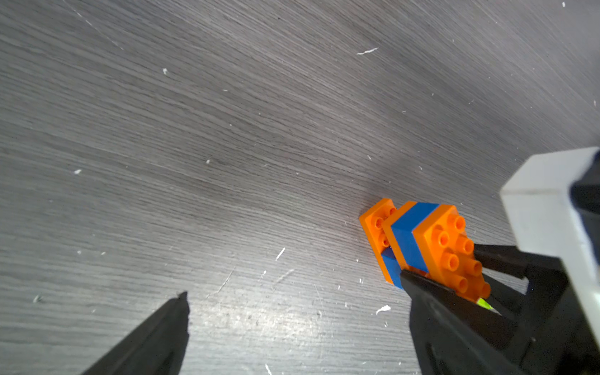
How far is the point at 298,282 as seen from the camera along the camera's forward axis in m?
0.18

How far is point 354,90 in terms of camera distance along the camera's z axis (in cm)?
20.2

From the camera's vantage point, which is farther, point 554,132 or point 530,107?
point 554,132

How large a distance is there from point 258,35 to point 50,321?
20.1 centimetres

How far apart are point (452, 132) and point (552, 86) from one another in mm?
221

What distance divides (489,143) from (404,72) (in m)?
0.14

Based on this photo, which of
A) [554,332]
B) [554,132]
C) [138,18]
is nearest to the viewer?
[554,332]

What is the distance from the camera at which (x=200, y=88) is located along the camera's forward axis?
0.15 meters

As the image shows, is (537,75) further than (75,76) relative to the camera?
Yes

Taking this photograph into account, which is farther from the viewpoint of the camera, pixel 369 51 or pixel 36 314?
pixel 369 51

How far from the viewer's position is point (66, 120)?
0.13 meters

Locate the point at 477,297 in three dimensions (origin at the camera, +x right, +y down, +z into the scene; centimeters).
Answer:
(11.1, 6.4, 15.5)

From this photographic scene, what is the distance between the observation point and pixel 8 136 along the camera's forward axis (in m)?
0.12

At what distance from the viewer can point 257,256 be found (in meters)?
0.17

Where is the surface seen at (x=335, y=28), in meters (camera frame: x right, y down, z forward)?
(0.028, -0.122, 0.193)

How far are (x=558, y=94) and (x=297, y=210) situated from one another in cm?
42.0

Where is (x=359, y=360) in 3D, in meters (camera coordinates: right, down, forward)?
(0.050, 0.137, 0.210)

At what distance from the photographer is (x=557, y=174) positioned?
0.09m

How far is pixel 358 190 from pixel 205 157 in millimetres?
124

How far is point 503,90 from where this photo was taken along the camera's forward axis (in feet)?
0.95

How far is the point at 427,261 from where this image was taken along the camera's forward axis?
0.513 ft

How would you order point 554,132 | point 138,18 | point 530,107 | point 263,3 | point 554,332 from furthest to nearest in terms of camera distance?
point 554,132 > point 530,107 > point 263,3 > point 138,18 > point 554,332

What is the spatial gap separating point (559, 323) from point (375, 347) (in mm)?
135
